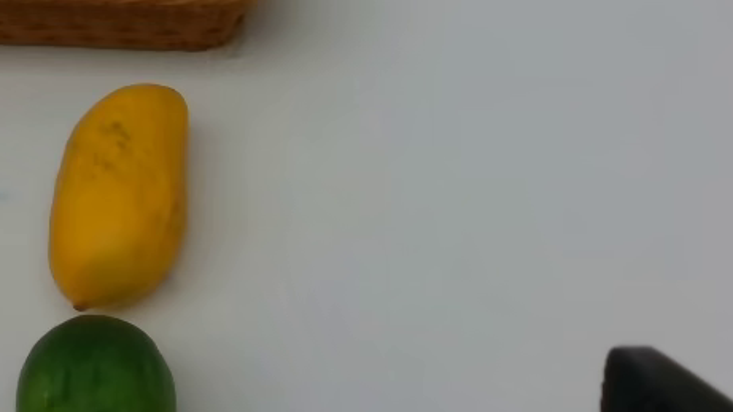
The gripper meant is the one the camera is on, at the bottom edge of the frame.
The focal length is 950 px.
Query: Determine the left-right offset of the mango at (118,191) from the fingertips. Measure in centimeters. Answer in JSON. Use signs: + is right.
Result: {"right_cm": -6.1}
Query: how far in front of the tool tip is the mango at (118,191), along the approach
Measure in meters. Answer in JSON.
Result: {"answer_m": 0.271}
